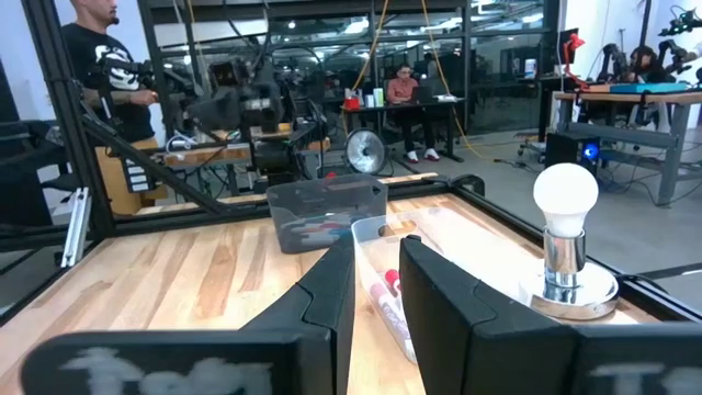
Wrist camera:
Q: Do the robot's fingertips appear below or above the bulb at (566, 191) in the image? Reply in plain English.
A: In the image, the robot's fingertips are below the bulb at (566, 191).
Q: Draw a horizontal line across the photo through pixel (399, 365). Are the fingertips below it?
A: No.
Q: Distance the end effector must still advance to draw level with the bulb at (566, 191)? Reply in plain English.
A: 23.8 cm forward.
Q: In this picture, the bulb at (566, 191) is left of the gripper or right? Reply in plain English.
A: From what I can see, right.
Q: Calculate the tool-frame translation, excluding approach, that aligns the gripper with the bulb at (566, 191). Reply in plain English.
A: Go 20.6 cm right and 6.6 cm down.
